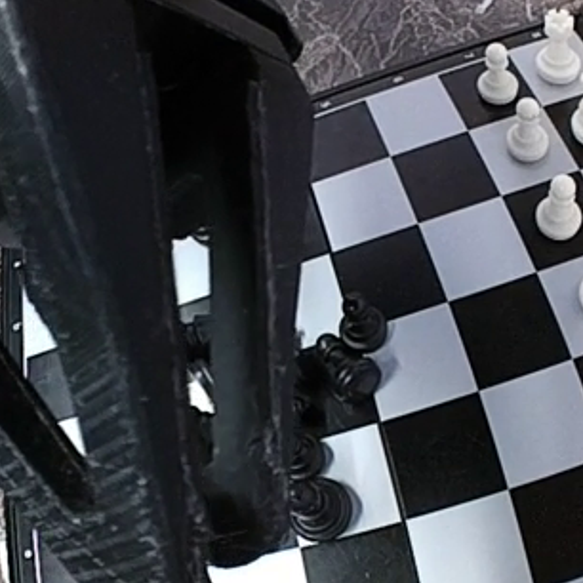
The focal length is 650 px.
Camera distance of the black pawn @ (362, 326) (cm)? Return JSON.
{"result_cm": 20.0}
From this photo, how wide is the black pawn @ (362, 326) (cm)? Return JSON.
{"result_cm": 1.7}
